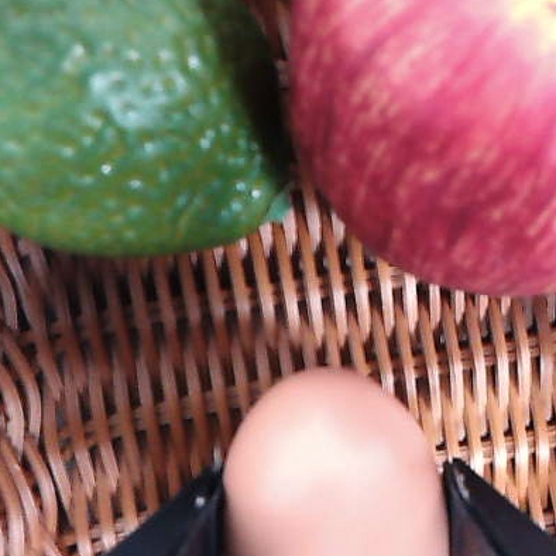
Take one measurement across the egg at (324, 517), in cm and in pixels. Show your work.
True size ≈ 3.8 cm
Edges: (225, 517), (446, 517)
Size in the image = 446 - 225 = 221 px
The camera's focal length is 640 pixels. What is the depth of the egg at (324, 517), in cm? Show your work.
Distance = focal length · true size / size in the image = 640 · 3.8 / 221 = 11.0 cm
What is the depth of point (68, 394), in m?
0.139
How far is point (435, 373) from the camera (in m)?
0.142
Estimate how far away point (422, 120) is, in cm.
7.1
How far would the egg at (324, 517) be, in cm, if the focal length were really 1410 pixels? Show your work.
Distance = focal length · true size / size in the image = 1410 · 3.8 / 221 = 24.2 cm
